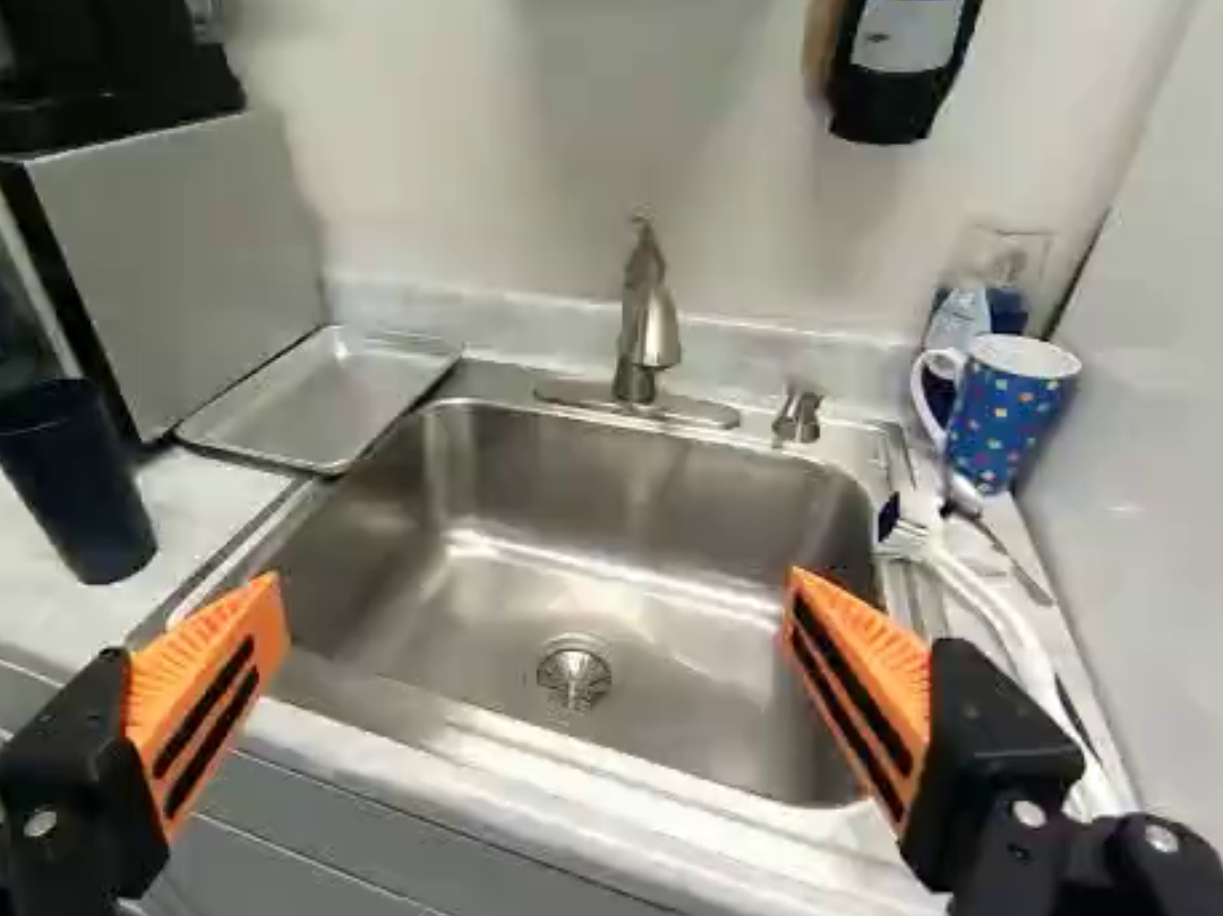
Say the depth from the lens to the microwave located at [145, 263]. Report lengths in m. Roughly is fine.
Approximately 0.67 meters.
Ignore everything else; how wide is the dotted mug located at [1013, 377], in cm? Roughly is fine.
About 14 centimeters across.
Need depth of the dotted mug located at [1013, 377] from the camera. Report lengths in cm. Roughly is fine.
It's 59 centimeters away.
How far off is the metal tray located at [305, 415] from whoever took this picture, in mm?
Around 799 millimeters.
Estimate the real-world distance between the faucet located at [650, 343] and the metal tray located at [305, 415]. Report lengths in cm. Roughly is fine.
roughly 43 centimeters
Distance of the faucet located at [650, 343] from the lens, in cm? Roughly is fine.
74 centimeters.
